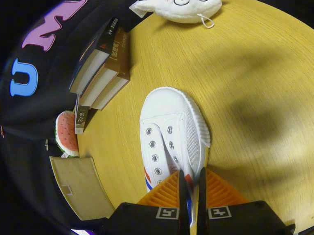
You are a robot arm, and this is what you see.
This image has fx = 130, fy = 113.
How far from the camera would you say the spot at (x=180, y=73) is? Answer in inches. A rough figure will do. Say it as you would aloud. Eight inches
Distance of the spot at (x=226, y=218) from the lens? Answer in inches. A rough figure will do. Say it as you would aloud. Two inches
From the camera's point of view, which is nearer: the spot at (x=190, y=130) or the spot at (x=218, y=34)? The spot at (x=190, y=130)
